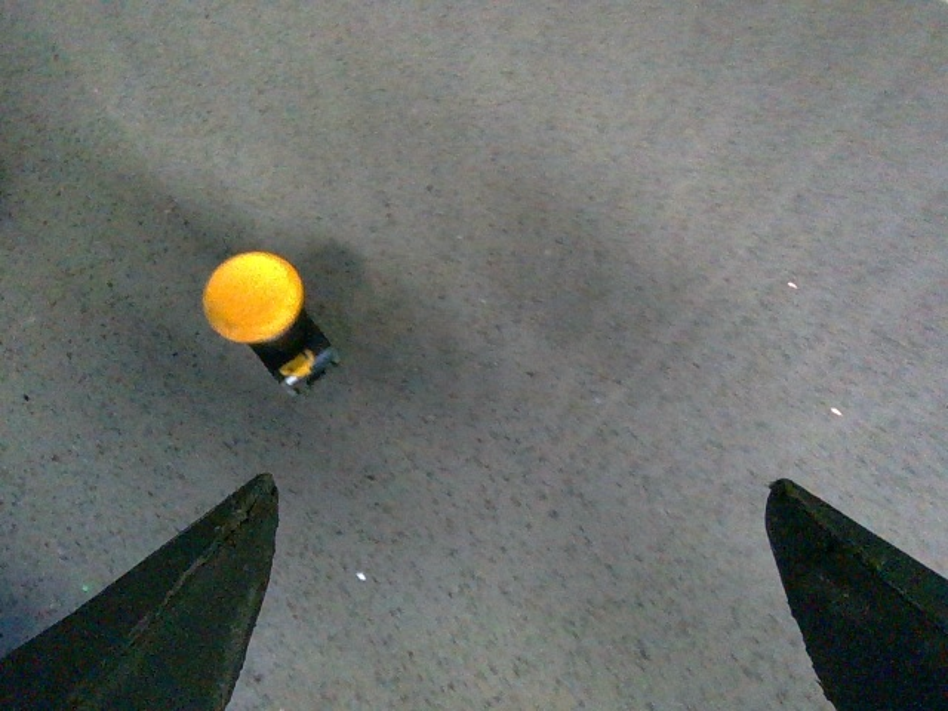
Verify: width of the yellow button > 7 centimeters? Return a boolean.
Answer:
false
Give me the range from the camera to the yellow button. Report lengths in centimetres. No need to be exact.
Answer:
From where the picture was taken, the yellow button is about 22 centimeters away.
